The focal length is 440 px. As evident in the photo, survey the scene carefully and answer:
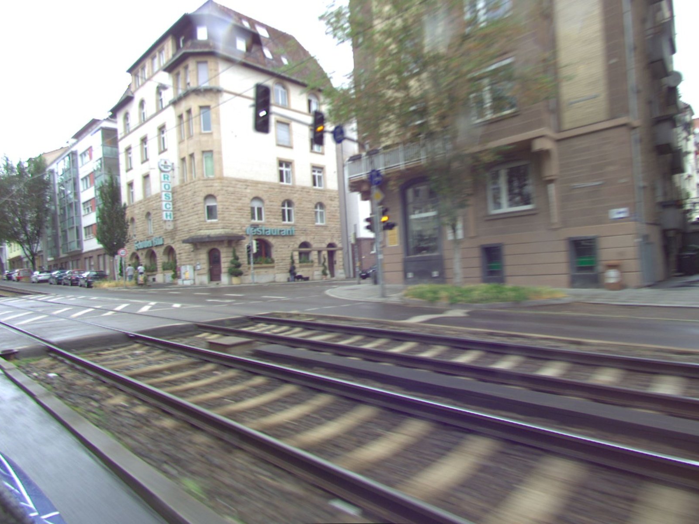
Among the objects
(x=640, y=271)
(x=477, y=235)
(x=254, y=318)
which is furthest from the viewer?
(x=477, y=235)

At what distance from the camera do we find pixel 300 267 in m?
37.6

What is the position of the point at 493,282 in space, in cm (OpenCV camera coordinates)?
(416, 58, 1244)

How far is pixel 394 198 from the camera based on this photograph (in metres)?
19.9

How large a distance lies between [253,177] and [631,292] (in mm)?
28872

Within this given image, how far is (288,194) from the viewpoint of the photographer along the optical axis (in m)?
40.0

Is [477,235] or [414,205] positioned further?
[414,205]

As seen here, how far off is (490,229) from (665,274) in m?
6.28

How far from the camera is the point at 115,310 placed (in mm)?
11175

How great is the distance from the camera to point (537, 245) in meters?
15.5

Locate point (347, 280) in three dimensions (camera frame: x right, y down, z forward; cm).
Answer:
(-8, 83, 2019)

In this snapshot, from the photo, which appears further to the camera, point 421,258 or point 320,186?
point 320,186

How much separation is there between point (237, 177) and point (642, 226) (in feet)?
90.2

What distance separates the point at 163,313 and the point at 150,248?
33.8 metres

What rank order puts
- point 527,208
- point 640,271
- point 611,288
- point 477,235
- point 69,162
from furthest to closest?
point 69,162
point 477,235
point 527,208
point 640,271
point 611,288

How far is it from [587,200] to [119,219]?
34652 millimetres

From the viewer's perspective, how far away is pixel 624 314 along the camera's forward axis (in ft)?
28.4

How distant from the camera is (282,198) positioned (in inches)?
1601

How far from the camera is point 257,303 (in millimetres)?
11870

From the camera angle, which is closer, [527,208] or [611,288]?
[611,288]

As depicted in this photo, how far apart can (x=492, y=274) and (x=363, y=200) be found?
3163 centimetres

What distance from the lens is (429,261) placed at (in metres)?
18.7

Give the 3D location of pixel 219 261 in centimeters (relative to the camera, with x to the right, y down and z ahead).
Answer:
(-987, -4, 3337)
